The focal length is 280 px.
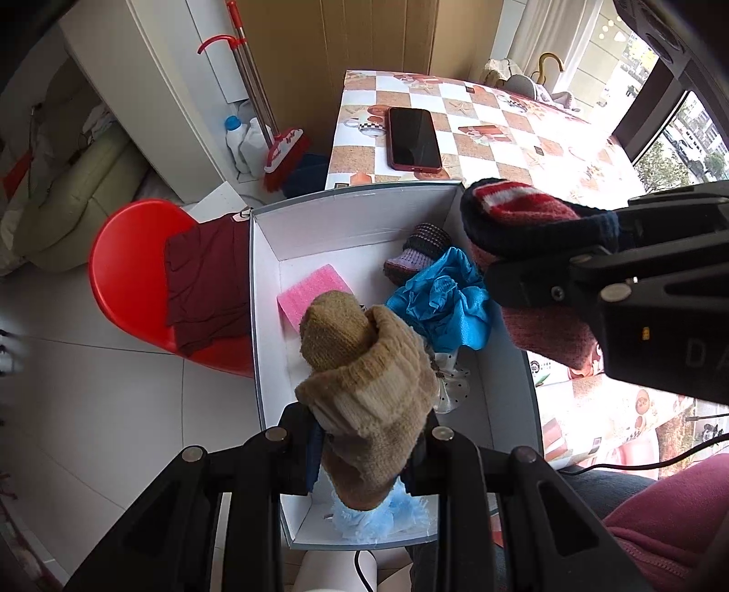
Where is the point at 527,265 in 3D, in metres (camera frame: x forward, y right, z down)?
(0.080, 0.056, -0.015)

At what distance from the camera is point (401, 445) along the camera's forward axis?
0.071 m

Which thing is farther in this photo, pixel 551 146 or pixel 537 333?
pixel 551 146

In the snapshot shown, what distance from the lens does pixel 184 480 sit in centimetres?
5.4

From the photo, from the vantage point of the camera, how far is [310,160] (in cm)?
91.4

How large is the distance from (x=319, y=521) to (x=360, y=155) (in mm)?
443

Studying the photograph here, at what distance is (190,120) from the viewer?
615mm

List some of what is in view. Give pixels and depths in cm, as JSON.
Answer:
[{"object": "tan knitted sock", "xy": [365, 392], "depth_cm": 6.9}, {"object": "white box", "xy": [365, 214], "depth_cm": 26.7}]

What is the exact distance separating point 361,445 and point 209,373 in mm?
914

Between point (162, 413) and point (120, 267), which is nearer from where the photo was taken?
point (120, 267)

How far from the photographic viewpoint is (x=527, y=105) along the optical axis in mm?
416

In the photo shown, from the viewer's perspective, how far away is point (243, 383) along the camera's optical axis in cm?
81.2

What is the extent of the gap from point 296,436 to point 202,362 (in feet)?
1.908

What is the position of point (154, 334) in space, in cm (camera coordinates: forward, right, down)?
(49.9, -44.8, 5.3)

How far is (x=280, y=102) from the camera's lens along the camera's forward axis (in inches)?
28.49

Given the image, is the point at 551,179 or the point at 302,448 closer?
the point at 302,448

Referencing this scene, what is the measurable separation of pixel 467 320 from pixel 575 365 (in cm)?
13.2

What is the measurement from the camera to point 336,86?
675mm
